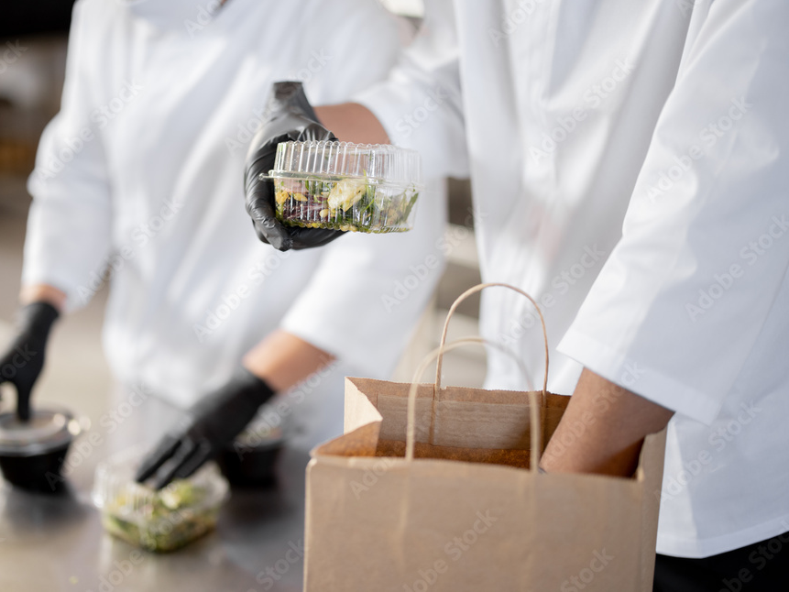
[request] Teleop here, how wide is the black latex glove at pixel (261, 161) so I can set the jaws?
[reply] 8.8 cm
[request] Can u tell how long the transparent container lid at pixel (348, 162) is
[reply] 13.1 cm
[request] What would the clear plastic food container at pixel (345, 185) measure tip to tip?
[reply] 13.8 cm
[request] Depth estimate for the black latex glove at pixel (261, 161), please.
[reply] 110.7 cm
